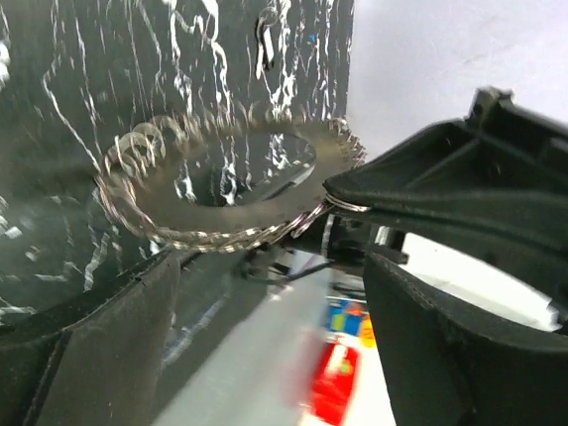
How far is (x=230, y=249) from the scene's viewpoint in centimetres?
17.2

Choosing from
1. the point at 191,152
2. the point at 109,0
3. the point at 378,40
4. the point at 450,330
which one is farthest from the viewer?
the point at 378,40

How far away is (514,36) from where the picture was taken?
0.56 m

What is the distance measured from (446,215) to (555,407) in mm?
131

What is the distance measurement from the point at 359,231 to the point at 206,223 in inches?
11.24

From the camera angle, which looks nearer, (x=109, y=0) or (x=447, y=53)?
(x=109, y=0)

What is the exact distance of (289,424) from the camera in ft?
2.45

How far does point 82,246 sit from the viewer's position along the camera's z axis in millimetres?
227

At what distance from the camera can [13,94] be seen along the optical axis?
0.17 meters

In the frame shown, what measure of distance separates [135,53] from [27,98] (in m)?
0.07

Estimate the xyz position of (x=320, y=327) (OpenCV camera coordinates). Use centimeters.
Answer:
(7.7, 24.0, 81.4)

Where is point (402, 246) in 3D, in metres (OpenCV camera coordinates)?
(0.132, 0.037, 0.433)

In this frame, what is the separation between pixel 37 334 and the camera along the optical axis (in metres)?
0.07

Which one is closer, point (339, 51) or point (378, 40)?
point (339, 51)

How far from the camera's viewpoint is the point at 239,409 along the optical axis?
1.650 feet

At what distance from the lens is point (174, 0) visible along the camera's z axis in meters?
0.26

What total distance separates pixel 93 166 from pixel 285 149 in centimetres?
28.1

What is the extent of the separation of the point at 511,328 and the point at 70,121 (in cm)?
21.6

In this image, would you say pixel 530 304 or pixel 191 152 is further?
pixel 530 304

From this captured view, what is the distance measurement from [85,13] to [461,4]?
557 millimetres

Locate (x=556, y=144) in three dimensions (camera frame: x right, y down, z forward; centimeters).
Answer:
(12.0, -3.0, 17.2)

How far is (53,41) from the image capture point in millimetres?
187

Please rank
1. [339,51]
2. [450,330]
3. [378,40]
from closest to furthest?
1. [450,330]
2. [339,51]
3. [378,40]
